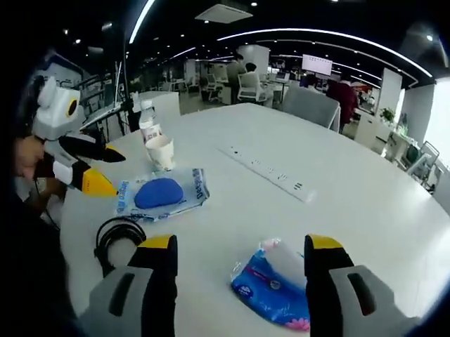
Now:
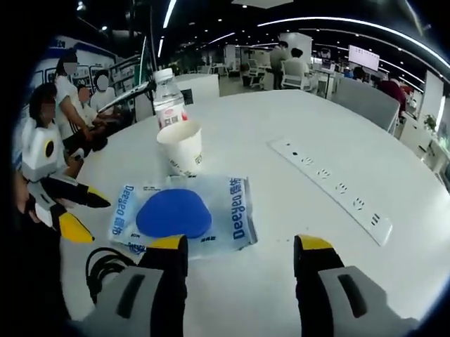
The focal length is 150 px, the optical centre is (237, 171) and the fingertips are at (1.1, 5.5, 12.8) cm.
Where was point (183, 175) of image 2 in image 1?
[163, 170]
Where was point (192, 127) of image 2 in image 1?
[167, 139]
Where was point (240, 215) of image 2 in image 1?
[199, 185]
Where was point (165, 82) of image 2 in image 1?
[147, 109]
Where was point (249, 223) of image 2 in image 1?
[204, 188]
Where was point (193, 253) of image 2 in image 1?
[174, 210]
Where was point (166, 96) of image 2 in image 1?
[148, 119]
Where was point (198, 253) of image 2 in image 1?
[177, 210]
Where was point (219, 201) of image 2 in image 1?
[187, 180]
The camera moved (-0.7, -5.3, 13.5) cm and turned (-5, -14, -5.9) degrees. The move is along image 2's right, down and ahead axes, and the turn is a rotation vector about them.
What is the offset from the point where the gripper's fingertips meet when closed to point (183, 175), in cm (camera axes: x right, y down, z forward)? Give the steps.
In image 1: (163, 170)
Lens distortion: small
With the camera's turn undone = (163, 170) rotated by (5, 14, 5.9) degrees = (205, 152)
Shift in y = 152 - 175 = -23 px
Pixels from centre = 152 - 171 = -19 px
Depth = (focal length * move down - pixels from centre * move ahead) / shift = (150 * (-5.3) - (-19) * 13.5) / (-23) = (-795 - (-256.5)) / (-23) = -538.5 / (-23) = 23.4 cm
Right of the camera ~ -8.8 cm
Down from the camera ~ 0.7 cm
Offset = (right, down, depth) - fingertips = (-8.8, 0.7, 23.4) - (1.1, 5.5, 12.8) = (-9.9, -4.8, 10.6) cm
Between the fingers? no
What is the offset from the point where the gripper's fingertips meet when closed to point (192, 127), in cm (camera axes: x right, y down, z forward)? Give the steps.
In image 1: (167, 139)
Lens distortion: too large to triangulate
Depth by eye ~ 22.6 cm
Right of the camera ~ -7.2 cm
Down from the camera ~ -7.1 cm
Offset = (right, down, depth) - fingertips = (-7.2, -7.1, 22.6) - (1.1, 5.5, 12.8) = (-8.3, -12.6, 9.8) cm
Between the fingers? no
